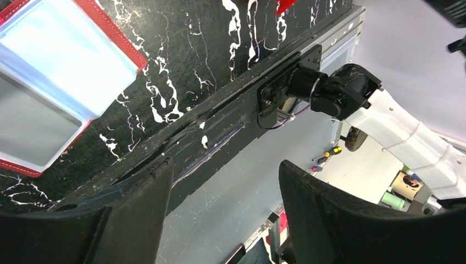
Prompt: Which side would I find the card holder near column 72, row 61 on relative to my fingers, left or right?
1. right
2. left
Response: 2.

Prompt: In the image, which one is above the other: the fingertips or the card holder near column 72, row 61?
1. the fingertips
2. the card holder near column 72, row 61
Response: 2.

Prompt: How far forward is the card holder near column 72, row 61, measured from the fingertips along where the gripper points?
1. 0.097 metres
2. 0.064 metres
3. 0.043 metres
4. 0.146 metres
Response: 1.

